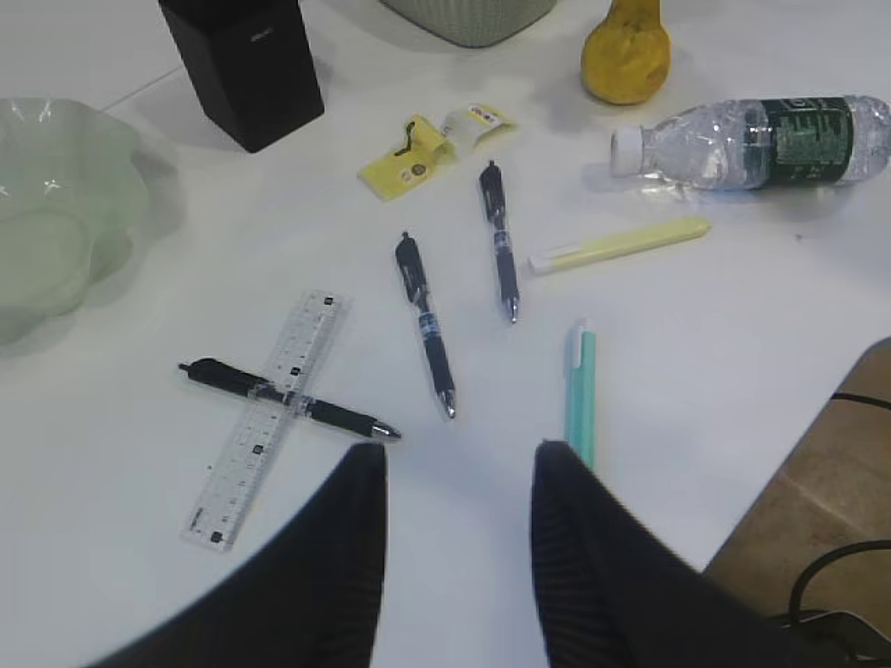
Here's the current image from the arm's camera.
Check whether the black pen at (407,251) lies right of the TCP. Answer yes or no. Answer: no
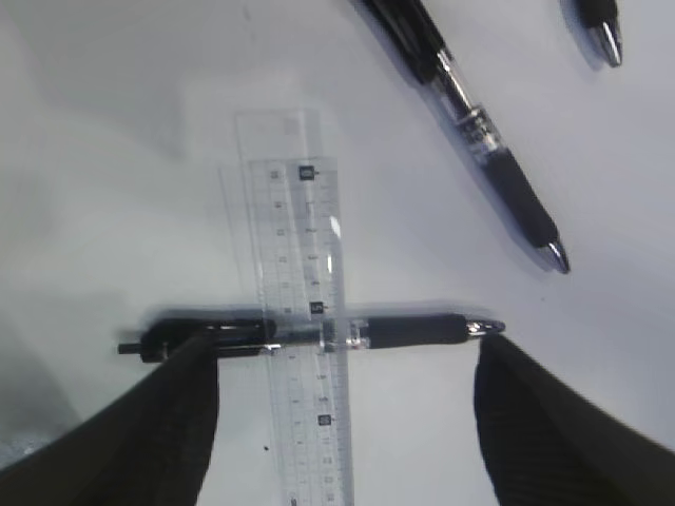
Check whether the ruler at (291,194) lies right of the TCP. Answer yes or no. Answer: no
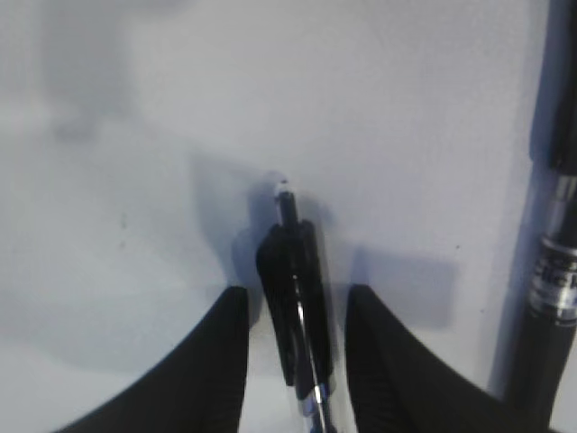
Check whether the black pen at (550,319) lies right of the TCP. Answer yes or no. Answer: yes
